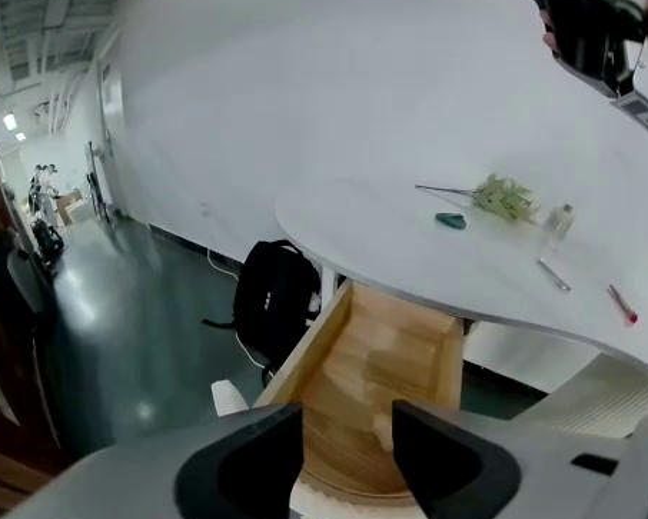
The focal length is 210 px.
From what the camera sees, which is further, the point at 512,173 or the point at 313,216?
the point at 512,173

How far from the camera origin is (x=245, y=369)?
0.909 meters

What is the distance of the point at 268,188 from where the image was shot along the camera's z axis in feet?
3.335

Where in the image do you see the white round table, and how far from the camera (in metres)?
[359, 219], 0.312 metres

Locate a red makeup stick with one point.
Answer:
(622, 305)

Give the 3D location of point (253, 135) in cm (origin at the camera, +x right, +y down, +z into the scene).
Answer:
(-31.9, -56.9, 92.7)

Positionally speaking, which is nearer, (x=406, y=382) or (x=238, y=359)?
(x=406, y=382)

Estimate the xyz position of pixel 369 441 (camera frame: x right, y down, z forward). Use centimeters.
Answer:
(6.1, 25.7, 23.4)

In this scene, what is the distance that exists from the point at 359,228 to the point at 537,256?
1.049 feet

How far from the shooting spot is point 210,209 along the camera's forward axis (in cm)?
133.9

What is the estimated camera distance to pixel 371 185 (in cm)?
52.9

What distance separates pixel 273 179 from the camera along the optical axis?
0.978 meters

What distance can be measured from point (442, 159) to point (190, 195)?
151.6cm

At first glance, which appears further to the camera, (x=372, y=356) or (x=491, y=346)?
(x=491, y=346)

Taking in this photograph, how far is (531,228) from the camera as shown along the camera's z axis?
1.347 feet

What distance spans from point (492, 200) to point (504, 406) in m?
1.043

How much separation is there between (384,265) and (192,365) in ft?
3.776

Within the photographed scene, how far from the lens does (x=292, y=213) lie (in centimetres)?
31.5

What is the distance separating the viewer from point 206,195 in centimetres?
130.4

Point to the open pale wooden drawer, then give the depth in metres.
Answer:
[381,351], 0.375 metres
